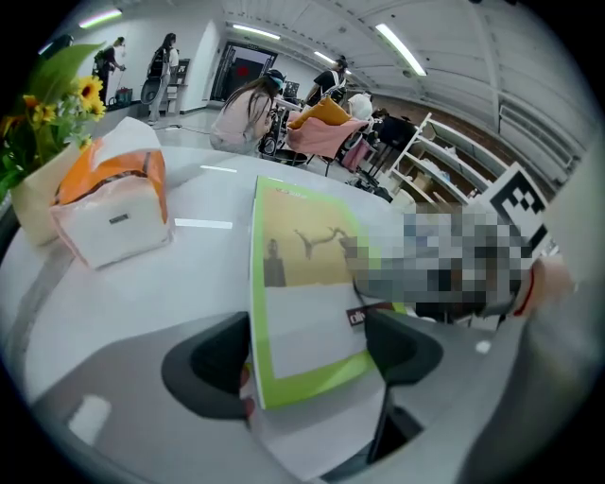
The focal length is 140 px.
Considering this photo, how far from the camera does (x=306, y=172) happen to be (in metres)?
0.372

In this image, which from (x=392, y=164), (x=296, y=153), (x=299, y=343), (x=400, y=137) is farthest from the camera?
(x=392, y=164)

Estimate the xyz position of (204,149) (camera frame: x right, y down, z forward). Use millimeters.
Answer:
(-229, -207, 245)

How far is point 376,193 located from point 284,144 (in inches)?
73.32

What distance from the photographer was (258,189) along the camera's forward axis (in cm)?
13.2

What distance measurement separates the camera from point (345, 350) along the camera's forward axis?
0.081m

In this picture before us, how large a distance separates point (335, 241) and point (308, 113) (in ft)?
4.806

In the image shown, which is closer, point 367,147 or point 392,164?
point 367,147

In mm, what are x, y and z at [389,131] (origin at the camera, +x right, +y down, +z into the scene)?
(1934, -2576, 2544)

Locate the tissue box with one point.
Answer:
[108,204]

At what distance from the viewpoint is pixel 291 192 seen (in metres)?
0.145

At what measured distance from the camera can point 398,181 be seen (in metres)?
2.571

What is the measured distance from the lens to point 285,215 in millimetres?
125

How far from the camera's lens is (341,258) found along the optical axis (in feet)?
0.398

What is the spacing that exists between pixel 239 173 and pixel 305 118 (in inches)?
51.62

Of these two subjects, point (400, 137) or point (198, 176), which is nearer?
point (198, 176)

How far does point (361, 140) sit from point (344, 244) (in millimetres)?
3343

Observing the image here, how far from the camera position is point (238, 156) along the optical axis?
281 mm
